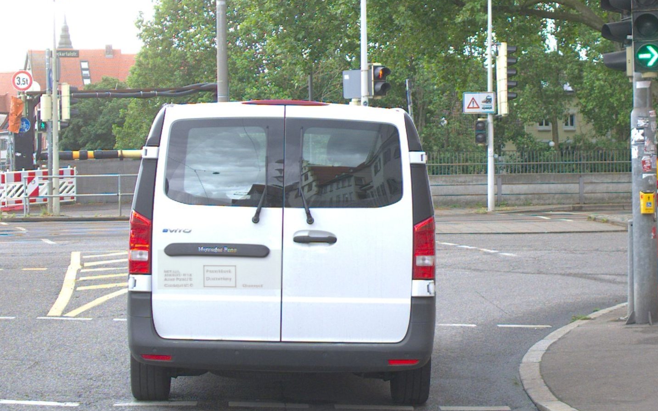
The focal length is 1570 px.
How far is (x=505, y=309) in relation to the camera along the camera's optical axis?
53.0ft

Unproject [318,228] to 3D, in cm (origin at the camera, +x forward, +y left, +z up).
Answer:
(879, 6, -13)

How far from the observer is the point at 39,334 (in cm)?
1318

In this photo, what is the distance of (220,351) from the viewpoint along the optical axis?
8.72 metres

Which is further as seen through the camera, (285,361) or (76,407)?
(76,407)

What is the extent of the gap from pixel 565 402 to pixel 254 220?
8.27 ft

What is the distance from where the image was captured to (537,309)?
53.0ft

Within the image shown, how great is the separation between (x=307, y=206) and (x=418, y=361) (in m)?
1.05

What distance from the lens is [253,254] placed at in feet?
28.4

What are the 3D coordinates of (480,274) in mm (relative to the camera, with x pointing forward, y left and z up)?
(19955, -1916, -869)

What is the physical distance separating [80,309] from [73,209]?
21.8 metres

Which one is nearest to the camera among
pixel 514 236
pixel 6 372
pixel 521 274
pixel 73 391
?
pixel 73 391

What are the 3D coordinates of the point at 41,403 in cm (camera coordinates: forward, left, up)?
(969, 178, -122)

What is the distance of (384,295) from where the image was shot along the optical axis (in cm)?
882

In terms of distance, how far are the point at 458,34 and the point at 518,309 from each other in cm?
3039

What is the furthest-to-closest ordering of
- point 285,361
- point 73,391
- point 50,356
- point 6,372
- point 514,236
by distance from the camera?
point 514,236 → point 50,356 → point 6,372 → point 73,391 → point 285,361

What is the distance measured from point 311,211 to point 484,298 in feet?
27.2

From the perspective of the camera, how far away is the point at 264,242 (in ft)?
28.8

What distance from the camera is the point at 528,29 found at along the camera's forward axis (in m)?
45.3

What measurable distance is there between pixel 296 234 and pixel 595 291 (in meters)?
10.2

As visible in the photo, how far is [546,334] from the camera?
14044mm

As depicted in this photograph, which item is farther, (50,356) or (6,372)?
(50,356)

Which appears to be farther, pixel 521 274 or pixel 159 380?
pixel 521 274
